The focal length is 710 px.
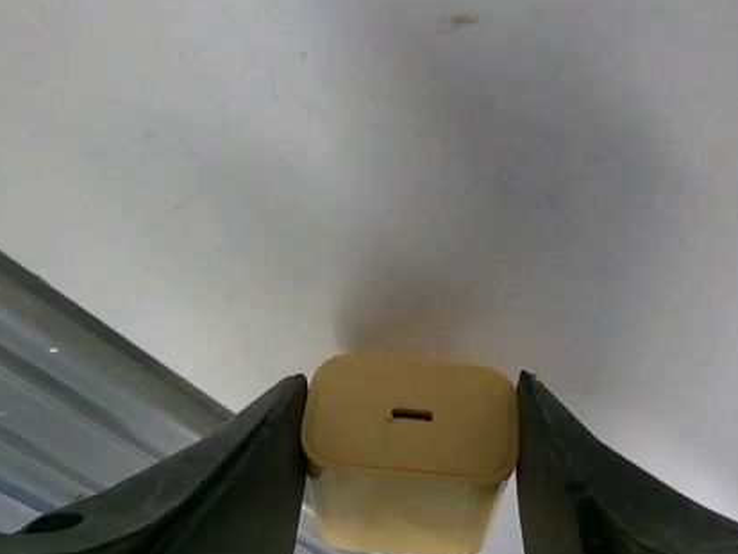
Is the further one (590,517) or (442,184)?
(442,184)

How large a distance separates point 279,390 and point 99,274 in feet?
0.189

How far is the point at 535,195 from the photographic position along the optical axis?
0.138 metres

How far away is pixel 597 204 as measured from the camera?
0.452 feet

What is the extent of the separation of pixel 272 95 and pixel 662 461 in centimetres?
14.1

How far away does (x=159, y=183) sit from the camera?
147 mm

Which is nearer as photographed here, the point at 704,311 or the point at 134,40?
the point at 134,40

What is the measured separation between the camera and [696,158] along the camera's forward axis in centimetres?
12.9

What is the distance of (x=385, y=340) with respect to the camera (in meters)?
0.168

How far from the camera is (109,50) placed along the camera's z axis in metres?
0.130

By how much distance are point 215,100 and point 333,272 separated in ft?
0.144

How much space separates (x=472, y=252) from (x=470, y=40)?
0.149 feet

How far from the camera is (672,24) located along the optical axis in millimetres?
115

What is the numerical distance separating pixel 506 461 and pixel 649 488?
5.1 cm

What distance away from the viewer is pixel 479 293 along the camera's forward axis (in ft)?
0.510

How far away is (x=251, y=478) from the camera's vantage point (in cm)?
10.1

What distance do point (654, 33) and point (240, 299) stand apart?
0.337 feet

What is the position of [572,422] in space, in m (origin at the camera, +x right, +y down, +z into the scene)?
(0.033, 0.024, 0.111)

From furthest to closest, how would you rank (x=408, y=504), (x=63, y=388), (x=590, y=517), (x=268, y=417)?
(x=63, y=388) → (x=408, y=504) → (x=268, y=417) → (x=590, y=517)

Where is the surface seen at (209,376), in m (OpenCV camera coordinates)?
(-0.040, 0.025, 0.182)

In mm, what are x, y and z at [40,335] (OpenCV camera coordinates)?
(-79, 14, 176)

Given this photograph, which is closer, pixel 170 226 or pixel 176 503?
pixel 176 503

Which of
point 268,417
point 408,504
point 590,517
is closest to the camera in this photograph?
point 590,517
